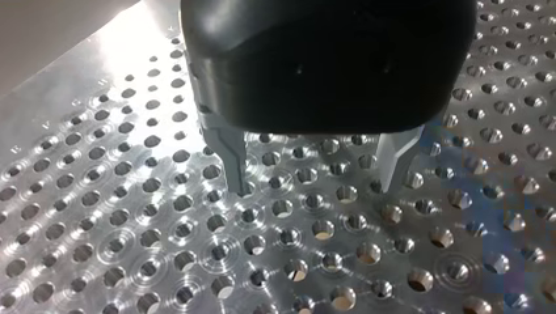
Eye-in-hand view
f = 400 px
Is point (x=167, y=268) more distant from the camera than 70 millimetres? (Y/N) Y
What's the 3D distance point (x=167, y=268) to point (x=455, y=130)? Answer in a sentence. distance from point (x=167, y=268) to point (x=455, y=130) is roughly 141 millimetres
Point (x=140, y=244) and point (x=231, y=280): distance? Answer in a sentence. Point (x=140, y=244) and point (x=231, y=280) are 44 millimetres apart.
depth of point (x=231, y=280)
Answer in a sentence. From the viewpoint of this photo, point (x=231, y=280) is 153 millimetres away.
Measure the straight-line distance from point (x=265, y=223) to point (x=238, y=189). Answer in a sentence. As the crow flies, point (x=265, y=223) to point (x=238, y=189) is 18 millimetres.
Camera-to-point (x=140, y=244) range? Answer in a sentence. From the lens, point (x=140, y=244) is about 168 millimetres away.
distance camera point (x=455, y=130)
Answer in a sentence. Point (x=455, y=130) is at a depth of 185 millimetres.
Tell me how far into the scene point (x=85, y=275) sits, measured from the camera. Answer in a sentence. The camera is separated from point (x=85, y=275) by 162 millimetres.
